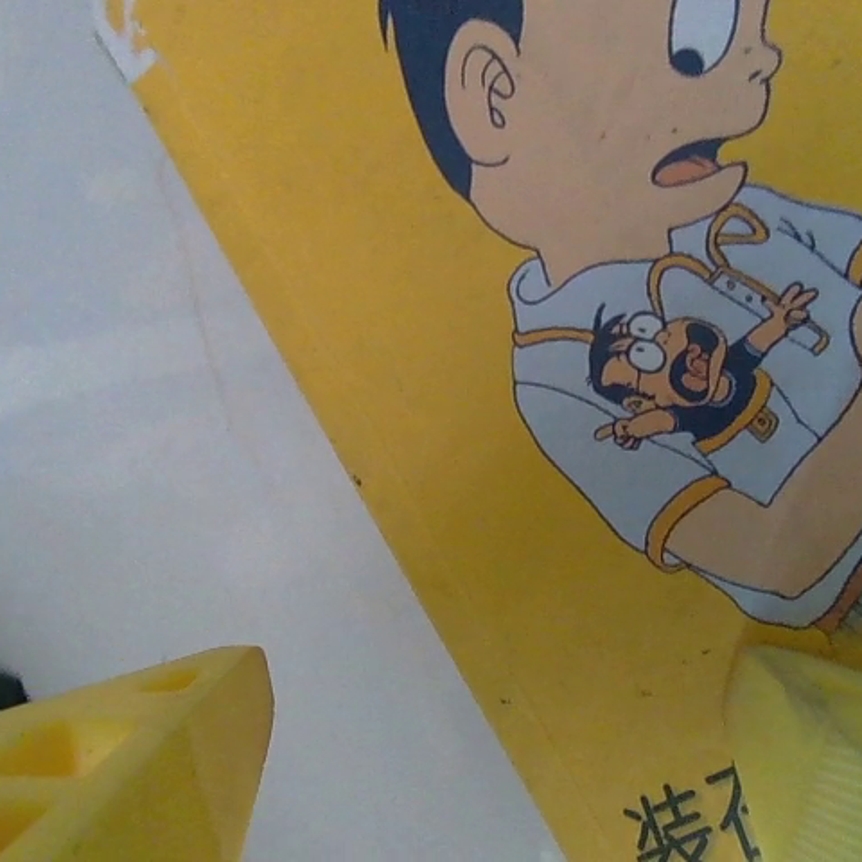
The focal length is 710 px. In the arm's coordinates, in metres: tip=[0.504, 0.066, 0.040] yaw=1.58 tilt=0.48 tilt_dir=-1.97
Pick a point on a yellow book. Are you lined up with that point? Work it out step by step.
Yellow book: pixel (446, 467)
Spot straight below the gripper: (532, 645)
Offset right in the image ≈ -0.013 m
Offset up in the image ≈ 0.026 m
Image right, in the arm's axes = (cos(yaw), sin(yaw)) = (cos(1.58), sin(1.58)) = (-0.009, 1.000)
Image up, in the arm's axes = (-sin(yaw), cos(yaw)) = (-1.000, -0.009)
Move = offset right · image right + offset up · image up = -0.013 · (-0.009, 1.000) + 0.026 · (-1.000, -0.009) = (-0.026, -0.013) m
Target = tip + move = (0.504, 0.066) + (-0.026, -0.013) = (0.478, 0.053) m
Distance to move = √((-0.026)² + (-0.013)²) = 0.029 m
Lined up (within 0.02 m)? 0.029 ≥ 0.02, so no
